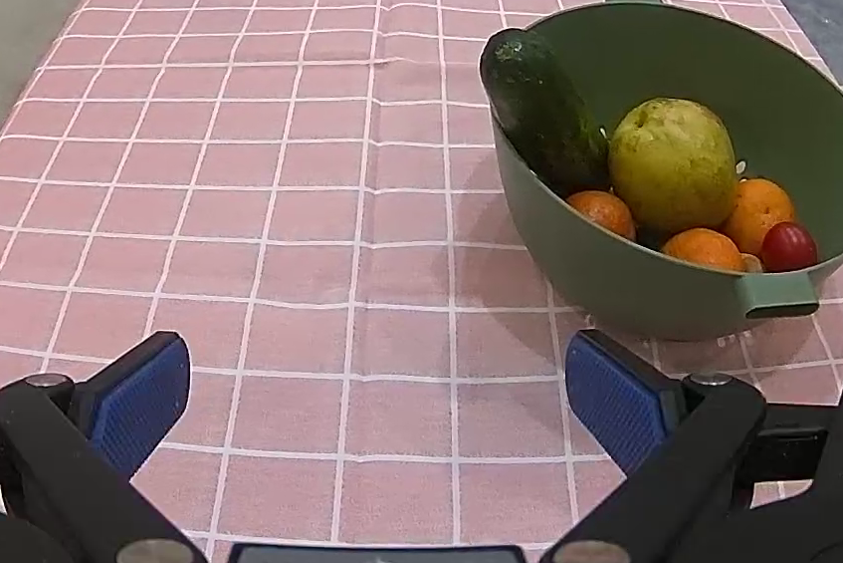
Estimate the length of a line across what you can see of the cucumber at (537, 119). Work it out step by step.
Real size ≈ 3.4 cm
Edges: (508, 138), (579, 94)
Size in pixels = sqrt((579 - 508)^2 + (138 - 94)^2) = 84 px
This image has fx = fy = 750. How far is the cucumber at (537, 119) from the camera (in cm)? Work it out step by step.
Distance from the camera = focal length * real size / size in pixels = 750 * 3.4 / 84 = 30.4 cm
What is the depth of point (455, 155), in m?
0.41
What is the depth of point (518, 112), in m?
0.28
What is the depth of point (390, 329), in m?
0.33
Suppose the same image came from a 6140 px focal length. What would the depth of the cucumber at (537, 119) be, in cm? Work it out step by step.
Distance from the camera = focal length * real size / size in pixels = 6140 * 3.4 / 84 = 248.5 cm
